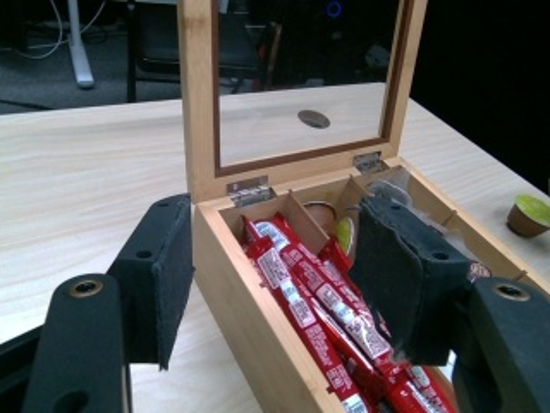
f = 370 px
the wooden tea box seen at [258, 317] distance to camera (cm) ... 22.5
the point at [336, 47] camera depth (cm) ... 30.3
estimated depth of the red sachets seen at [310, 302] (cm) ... 23.9
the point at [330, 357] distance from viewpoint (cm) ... 21.7
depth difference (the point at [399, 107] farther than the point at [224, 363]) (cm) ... 10.2
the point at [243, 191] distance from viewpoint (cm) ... 29.3
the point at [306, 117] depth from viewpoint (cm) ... 31.5
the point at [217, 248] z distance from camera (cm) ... 25.7
